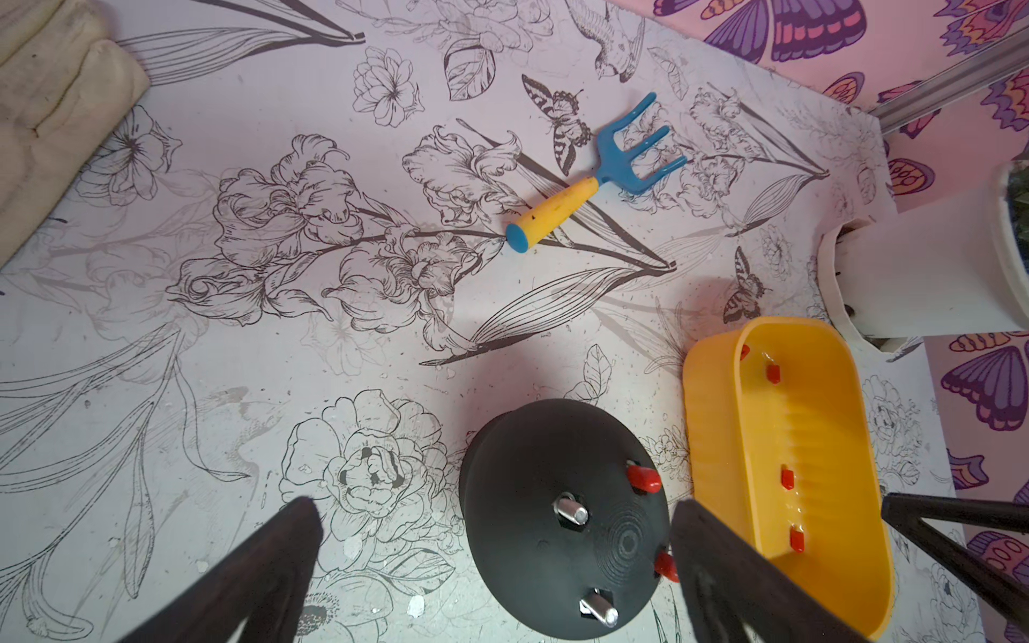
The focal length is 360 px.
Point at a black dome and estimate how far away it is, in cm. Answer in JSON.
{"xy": [556, 555], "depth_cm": 16.5}
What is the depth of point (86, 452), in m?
0.19
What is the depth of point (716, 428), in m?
0.30
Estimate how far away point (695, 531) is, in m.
0.09
